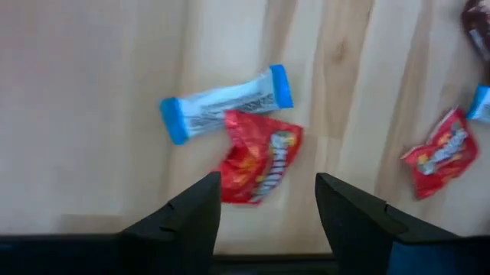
Planning a pinch grasp on the red wrapper @ (266,137): how wide is it?
A) 0.101 m
B) 0.433 m
C) 0.209 m
D) 0.049 m
Answer: D
Could you estimate how far the red wrapper @ (266,137) is from the camera?
A) 0.302 m
B) 0.180 m
Answer: B
